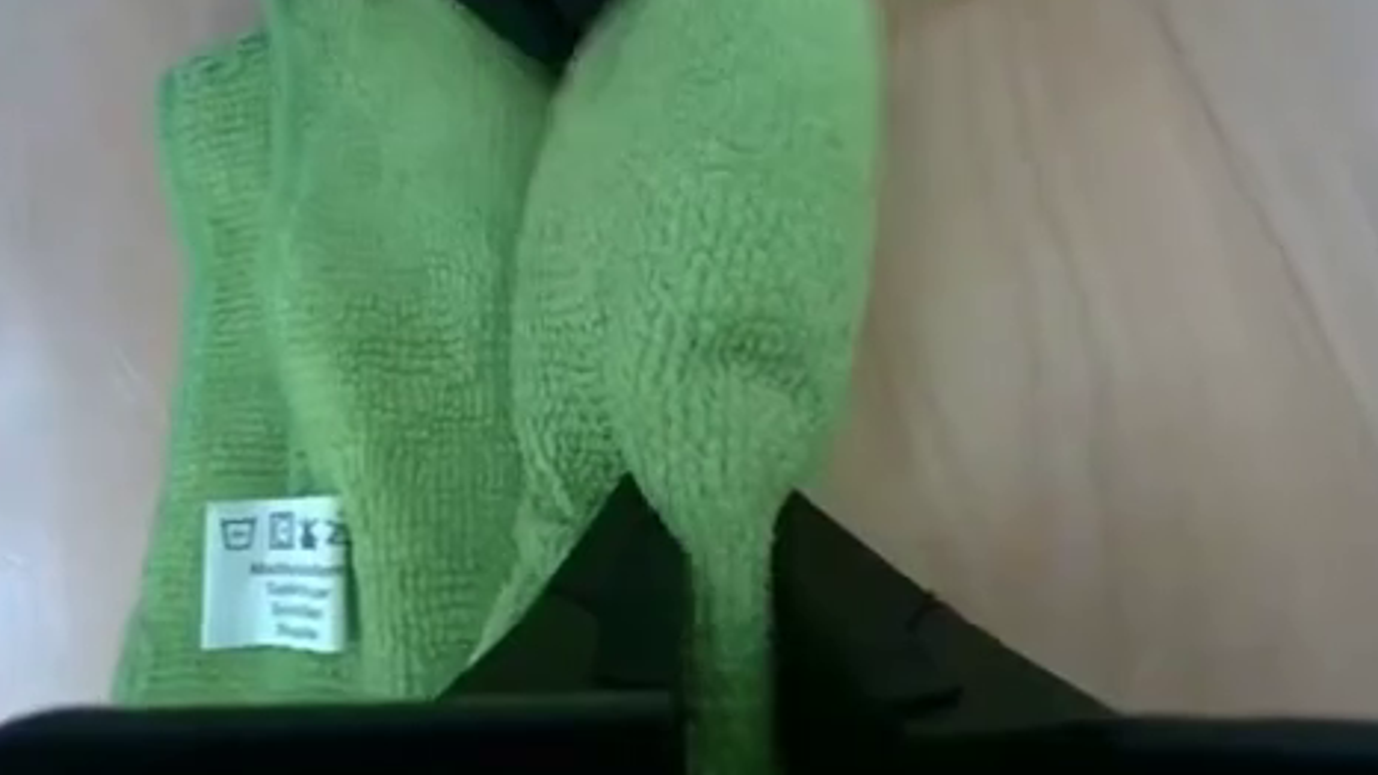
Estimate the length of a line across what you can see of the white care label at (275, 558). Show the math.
True span ≈ 2.0 cm
Endpoints: (273, 645), (277, 500)
Span in pixels = √((277 - 273)² + (645 - 500)²) = 145 px
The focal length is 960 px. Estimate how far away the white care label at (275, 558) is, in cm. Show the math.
Distance from the camera = focal length · true span / span in pixels = 960 · 2.0 / 145 = 13.2 cm
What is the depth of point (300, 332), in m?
0.14
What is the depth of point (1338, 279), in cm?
10.3
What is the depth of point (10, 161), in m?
0.20
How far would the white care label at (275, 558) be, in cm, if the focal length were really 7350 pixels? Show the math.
Distance from the camera = focal length · true span / span in pixels = 7350 · 2.0 / 145 = 101.4 cm
